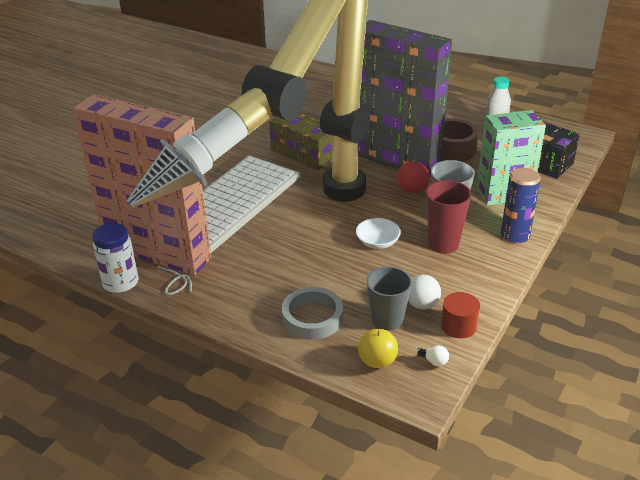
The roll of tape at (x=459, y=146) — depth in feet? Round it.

5 ft

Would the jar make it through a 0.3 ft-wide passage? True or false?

true

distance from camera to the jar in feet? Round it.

4 ft

